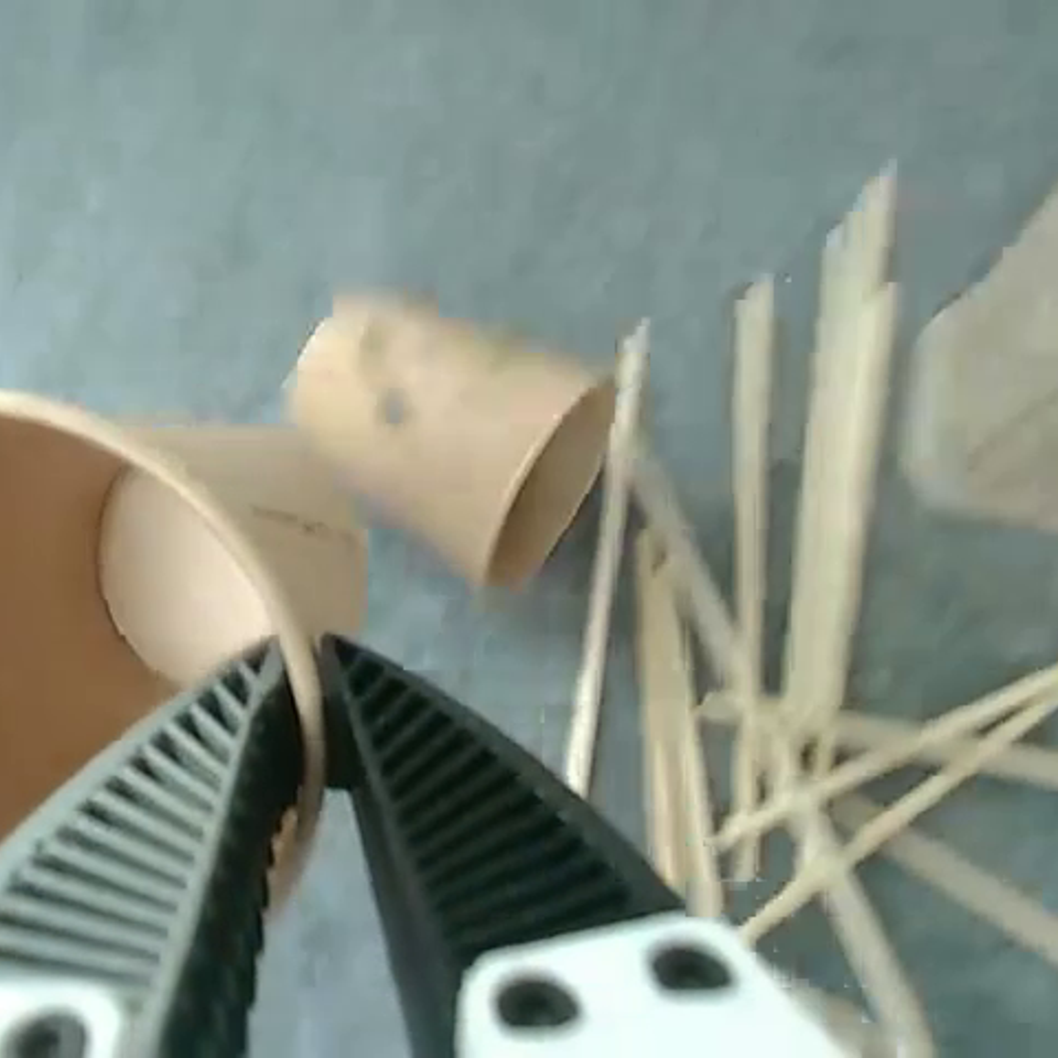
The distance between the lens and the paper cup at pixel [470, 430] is 10 in.
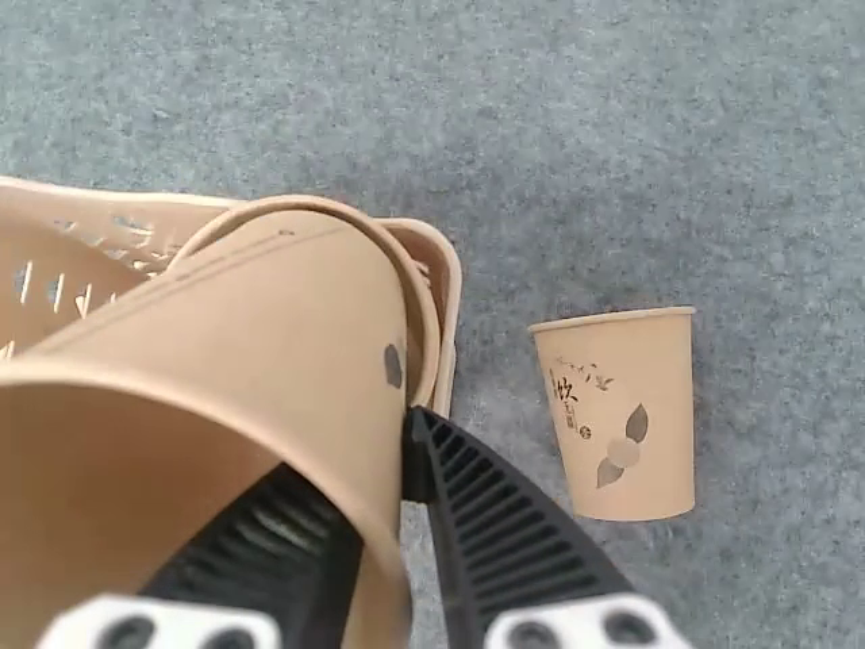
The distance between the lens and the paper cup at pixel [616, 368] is 10 in.
